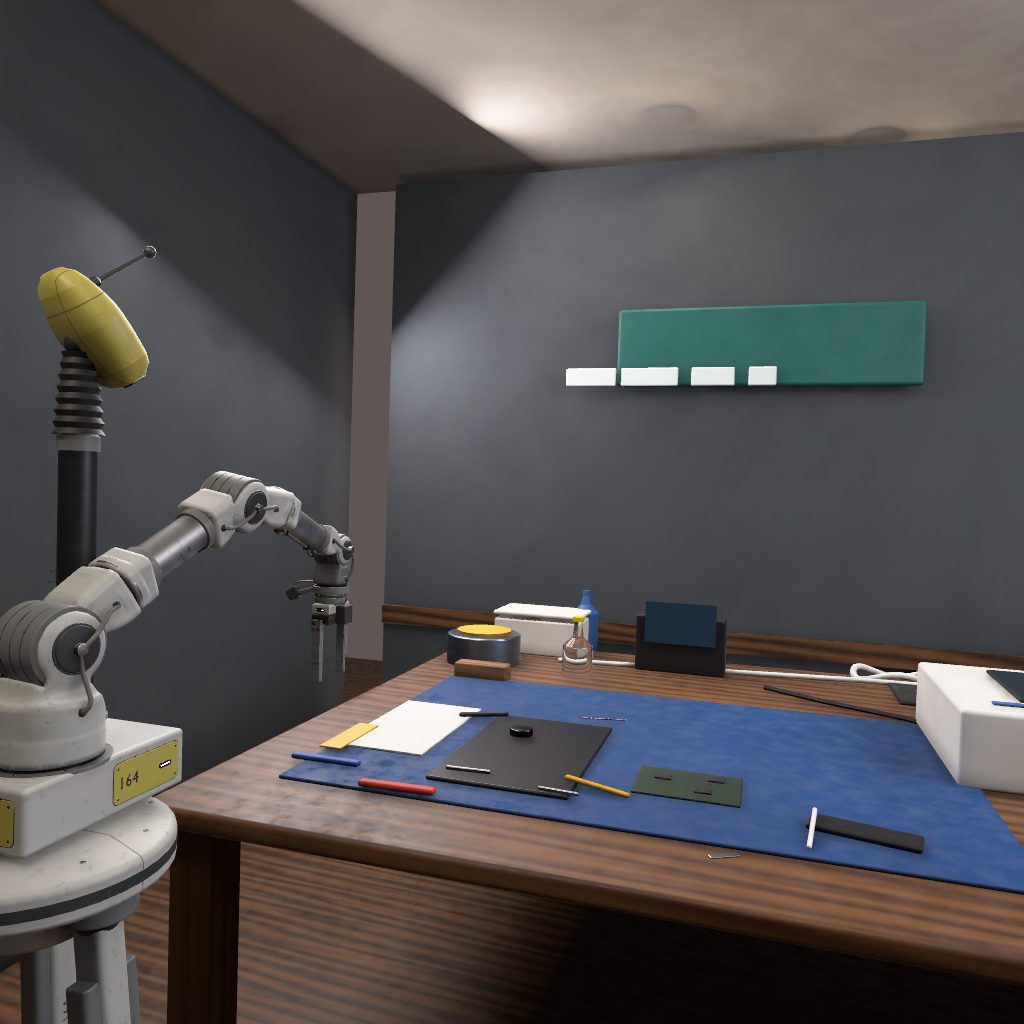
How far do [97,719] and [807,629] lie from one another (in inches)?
103.44

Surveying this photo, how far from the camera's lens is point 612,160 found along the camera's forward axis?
3315mm

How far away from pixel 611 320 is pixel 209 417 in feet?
5.16

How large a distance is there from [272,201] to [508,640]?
192.8 cm

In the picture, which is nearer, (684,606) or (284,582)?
(684,606)

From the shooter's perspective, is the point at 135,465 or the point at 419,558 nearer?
the point at 135,465

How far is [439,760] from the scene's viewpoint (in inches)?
66.37

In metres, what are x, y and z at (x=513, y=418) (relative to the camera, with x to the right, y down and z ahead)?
(0.006, -0.388, 3.414)

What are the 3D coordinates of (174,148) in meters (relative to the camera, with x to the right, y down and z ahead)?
(-1.084, -1.168, 2.642)

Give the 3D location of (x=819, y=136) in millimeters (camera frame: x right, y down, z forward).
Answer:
(1134, -1384, 3031)

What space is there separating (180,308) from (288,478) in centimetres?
85.9

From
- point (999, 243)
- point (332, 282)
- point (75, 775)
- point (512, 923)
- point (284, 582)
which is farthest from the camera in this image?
point (332, 282)

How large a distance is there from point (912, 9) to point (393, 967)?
2952 millimetres

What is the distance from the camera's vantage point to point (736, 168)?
3.13 m

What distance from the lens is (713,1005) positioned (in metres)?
2.11

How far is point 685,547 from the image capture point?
3.22 meters

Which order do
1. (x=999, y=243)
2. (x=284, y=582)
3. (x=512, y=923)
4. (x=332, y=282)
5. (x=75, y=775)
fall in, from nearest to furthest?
(x=75, y=775), (x=512, y=923), (x=999, y=243), (x=284, y=582), (x=332, y=282)

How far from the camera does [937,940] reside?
1.08m

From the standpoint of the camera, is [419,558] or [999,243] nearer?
[999,243]

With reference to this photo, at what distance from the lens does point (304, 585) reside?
137.79 inches

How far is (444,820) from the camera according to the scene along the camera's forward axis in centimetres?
140.6

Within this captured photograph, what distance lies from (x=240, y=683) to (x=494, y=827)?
1982mm

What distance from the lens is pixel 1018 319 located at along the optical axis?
9.397 feet
